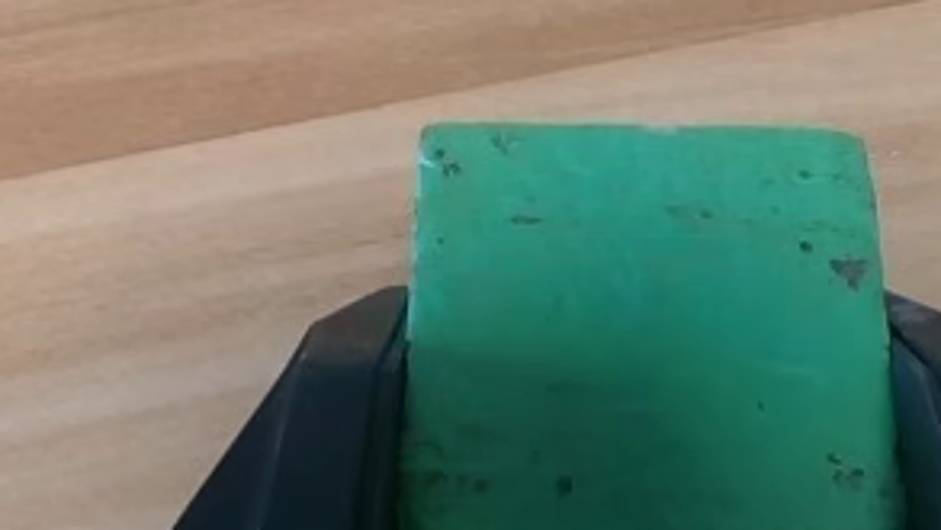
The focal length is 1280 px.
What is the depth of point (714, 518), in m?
0.096
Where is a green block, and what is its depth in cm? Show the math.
Location: (650, 361)
Edge pixels: (406, 387), (891, 387)
Apparent span = 891 − 406 = 485 px
Physical span ≈ 3.8 cm
Depth = focal length × physical span ÷ apparent span = 1280 × 3.8 ÷ 485 = 10.0 cm
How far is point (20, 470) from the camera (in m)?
0.146
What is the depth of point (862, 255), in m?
0.106
